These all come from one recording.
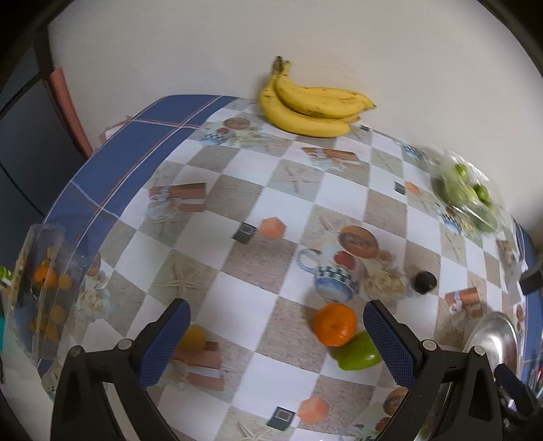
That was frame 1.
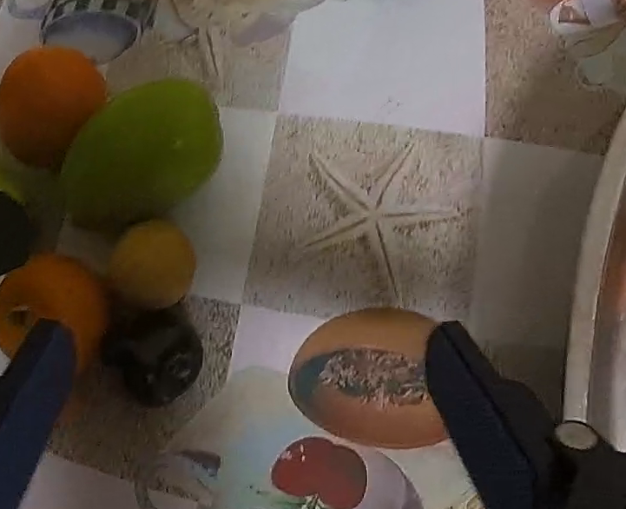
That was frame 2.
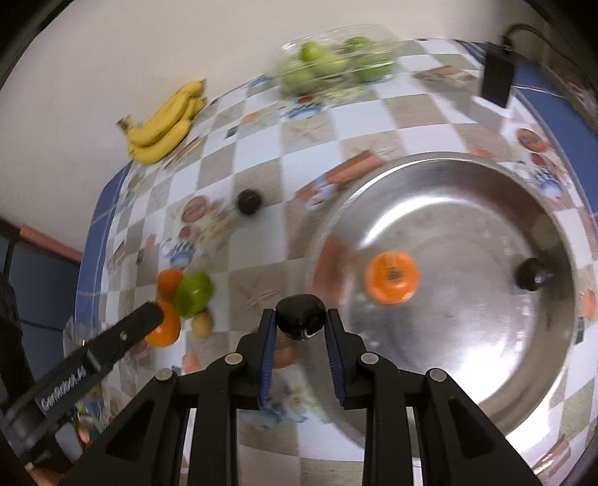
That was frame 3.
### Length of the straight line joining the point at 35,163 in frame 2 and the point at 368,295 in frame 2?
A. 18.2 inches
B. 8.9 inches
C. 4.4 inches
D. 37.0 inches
C. 4.4 inches

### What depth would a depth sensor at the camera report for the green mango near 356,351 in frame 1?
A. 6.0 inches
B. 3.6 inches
A. 6.0 inches

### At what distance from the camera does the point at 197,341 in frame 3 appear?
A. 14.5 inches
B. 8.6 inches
B. 8.6 inches

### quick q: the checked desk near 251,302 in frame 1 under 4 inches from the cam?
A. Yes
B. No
B. No

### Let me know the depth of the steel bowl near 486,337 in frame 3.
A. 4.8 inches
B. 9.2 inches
A. 4.8 inches

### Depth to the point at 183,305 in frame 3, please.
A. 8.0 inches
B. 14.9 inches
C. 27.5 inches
A. 8.0 inches

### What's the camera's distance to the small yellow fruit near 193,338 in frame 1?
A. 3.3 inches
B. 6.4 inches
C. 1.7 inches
B. 6.4 inches

